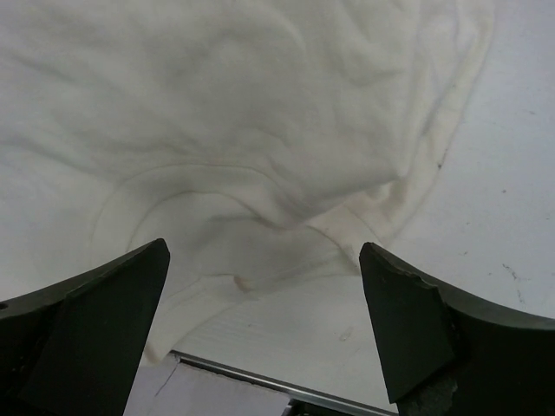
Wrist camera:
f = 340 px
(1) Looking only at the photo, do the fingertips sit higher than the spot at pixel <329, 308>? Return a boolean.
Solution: true
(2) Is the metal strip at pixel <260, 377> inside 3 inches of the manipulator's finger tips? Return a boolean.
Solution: false
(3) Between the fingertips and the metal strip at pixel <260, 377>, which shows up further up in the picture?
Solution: the fingertips
